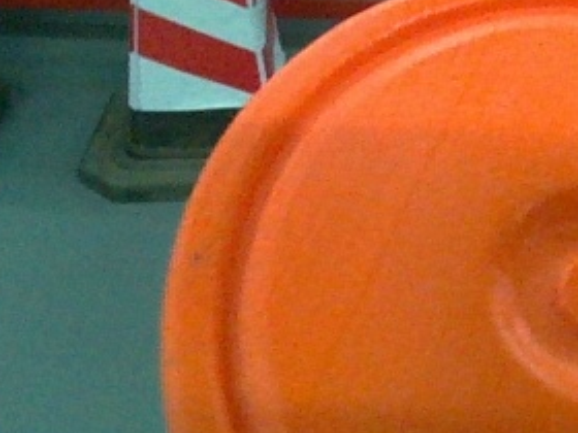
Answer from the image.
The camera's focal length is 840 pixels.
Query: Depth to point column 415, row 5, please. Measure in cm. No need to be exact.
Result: 7 centimetres.
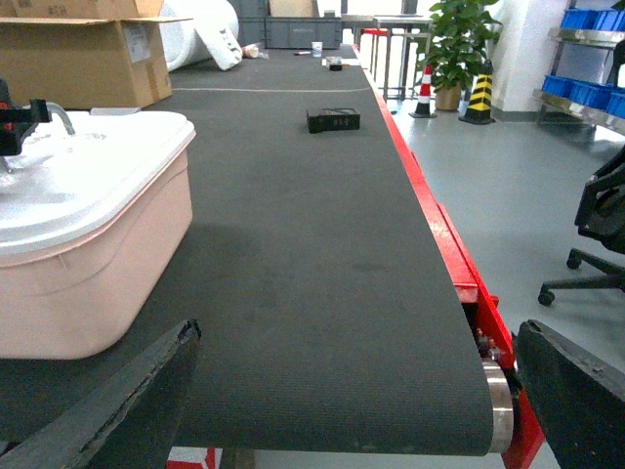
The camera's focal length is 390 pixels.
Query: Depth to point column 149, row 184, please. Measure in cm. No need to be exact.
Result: 38 centimetres.
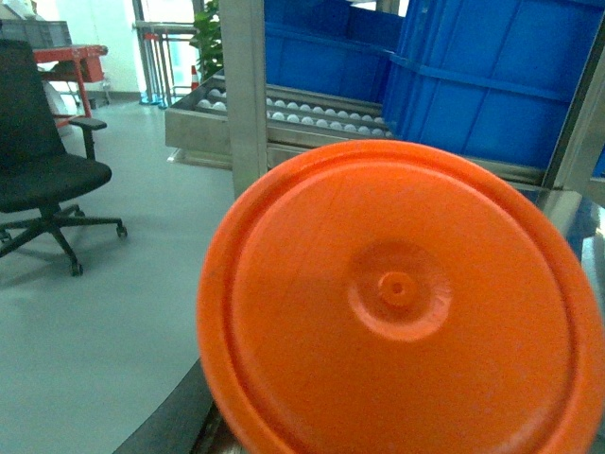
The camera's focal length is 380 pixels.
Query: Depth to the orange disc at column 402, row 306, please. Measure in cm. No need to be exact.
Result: 7 centimetres.
